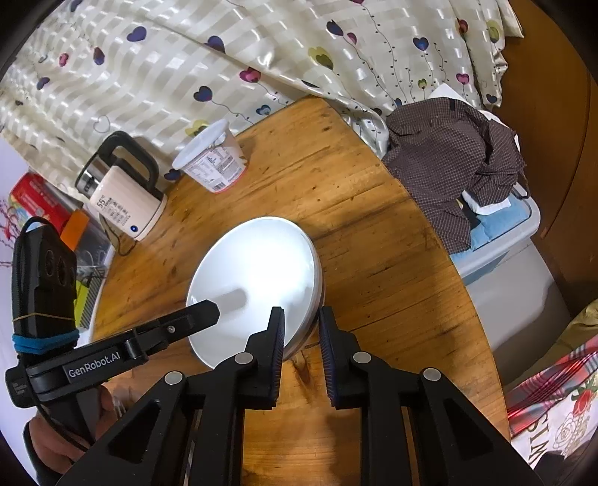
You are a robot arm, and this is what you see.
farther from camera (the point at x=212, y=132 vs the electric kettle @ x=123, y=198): the electric kettle @ x=123, y=198
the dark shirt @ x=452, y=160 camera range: 0.398 metres
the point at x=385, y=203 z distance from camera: 0.200 metres
